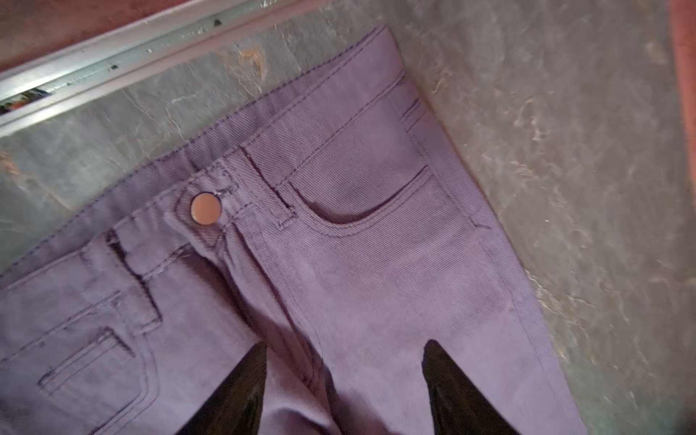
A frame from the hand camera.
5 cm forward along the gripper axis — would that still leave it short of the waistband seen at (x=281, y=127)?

Yes

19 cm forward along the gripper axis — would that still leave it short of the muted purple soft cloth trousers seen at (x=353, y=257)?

No

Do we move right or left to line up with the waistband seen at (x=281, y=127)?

Left

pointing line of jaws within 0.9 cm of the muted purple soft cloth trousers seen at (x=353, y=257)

No

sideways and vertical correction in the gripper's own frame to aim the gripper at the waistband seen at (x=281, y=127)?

Left by 4.1 cm / up by 6.5 cm

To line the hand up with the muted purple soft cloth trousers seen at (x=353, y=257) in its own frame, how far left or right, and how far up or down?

Right by 0.6 cm / down by 2.2 cm

